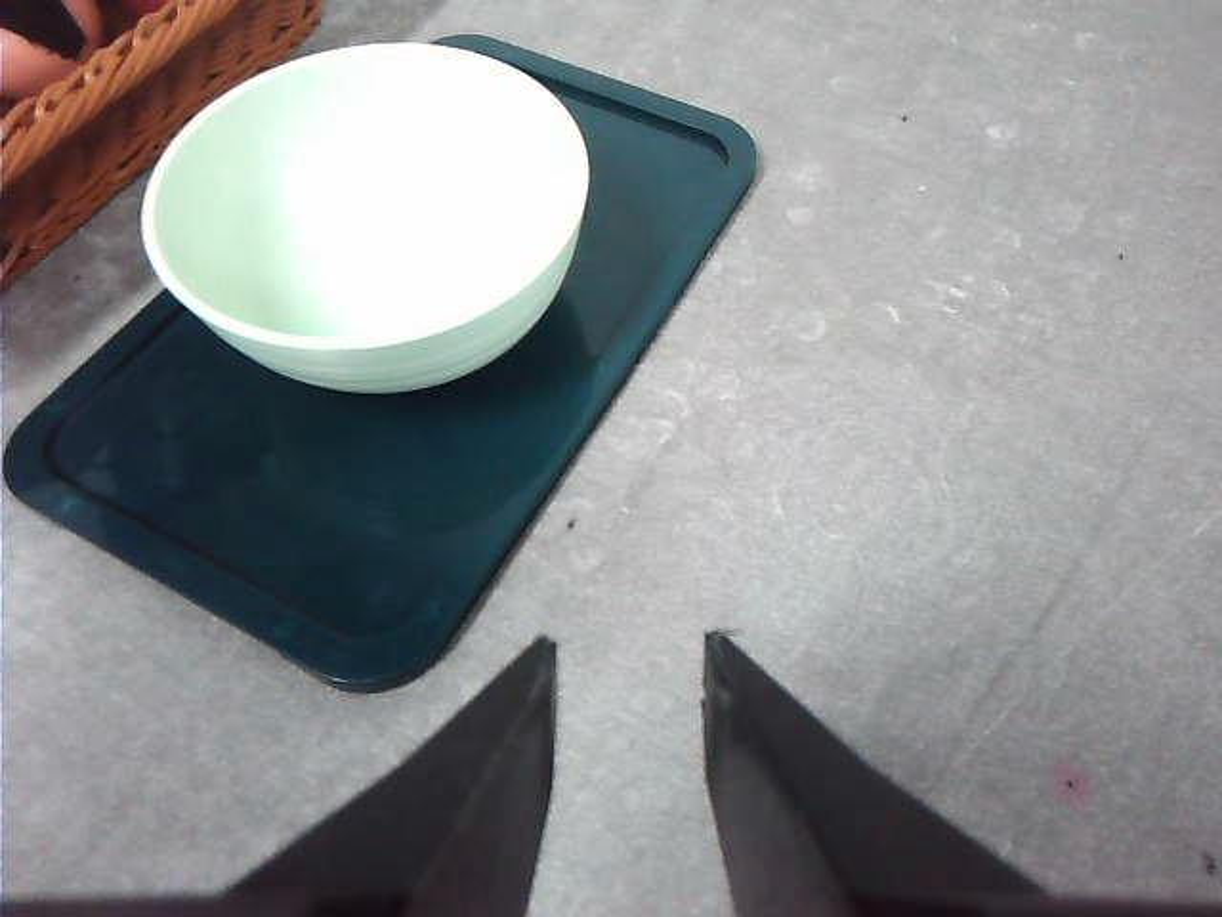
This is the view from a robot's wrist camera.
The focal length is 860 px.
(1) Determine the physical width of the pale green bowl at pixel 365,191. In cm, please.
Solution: 12.6 centimetres wide.
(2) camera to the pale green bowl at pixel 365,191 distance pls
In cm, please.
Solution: I'd estimate 31.3 centimetres.
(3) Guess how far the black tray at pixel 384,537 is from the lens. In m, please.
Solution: Depth: 0.267 metres.
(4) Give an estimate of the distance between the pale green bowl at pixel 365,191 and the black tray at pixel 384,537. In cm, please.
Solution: roughly 13.1 centimetres
